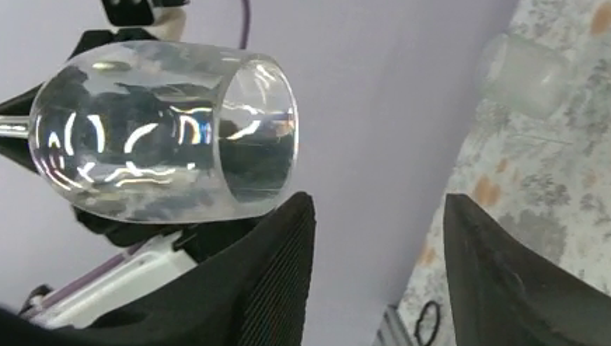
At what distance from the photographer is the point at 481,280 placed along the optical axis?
0.091 meters

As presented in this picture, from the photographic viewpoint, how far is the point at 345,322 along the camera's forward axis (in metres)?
0.966

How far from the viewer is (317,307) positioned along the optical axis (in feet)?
3.142

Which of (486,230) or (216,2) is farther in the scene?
(216,2)

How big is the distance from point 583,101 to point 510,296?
574mm

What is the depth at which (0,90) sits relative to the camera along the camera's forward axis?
2.843 ft

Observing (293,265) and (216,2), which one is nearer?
(293,265)

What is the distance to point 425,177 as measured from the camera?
922mm

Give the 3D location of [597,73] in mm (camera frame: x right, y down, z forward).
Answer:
(295, -100, 575)

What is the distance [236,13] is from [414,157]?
1.102 feet

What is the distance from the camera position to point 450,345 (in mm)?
715

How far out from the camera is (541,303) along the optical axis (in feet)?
0.254

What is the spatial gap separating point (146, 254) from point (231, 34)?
0.423 meters

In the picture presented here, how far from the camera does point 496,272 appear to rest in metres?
0.090

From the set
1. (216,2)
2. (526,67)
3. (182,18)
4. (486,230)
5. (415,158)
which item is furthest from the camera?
(415,158)

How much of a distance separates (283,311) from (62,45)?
0.842 metres

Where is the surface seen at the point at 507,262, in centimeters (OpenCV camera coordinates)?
(3.2, 1.4, 9.4)
